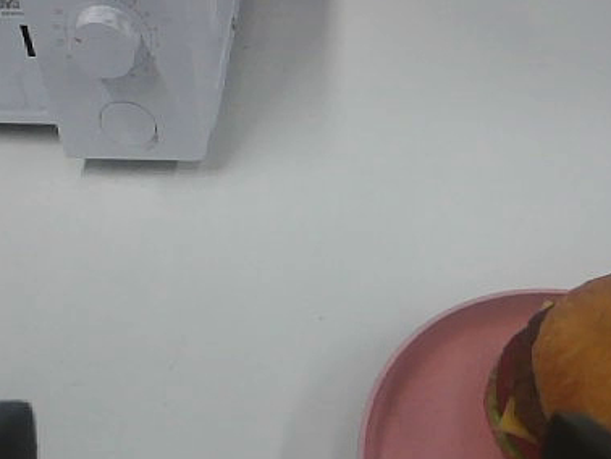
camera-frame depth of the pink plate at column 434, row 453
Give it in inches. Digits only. 14.6
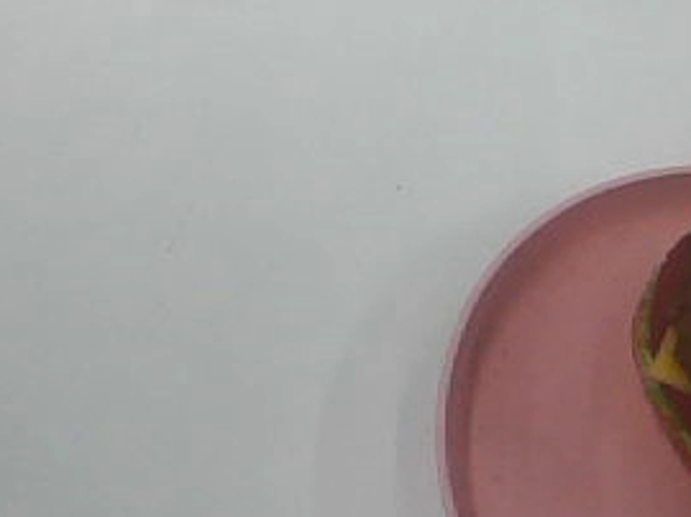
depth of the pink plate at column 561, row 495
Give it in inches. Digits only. 15.3
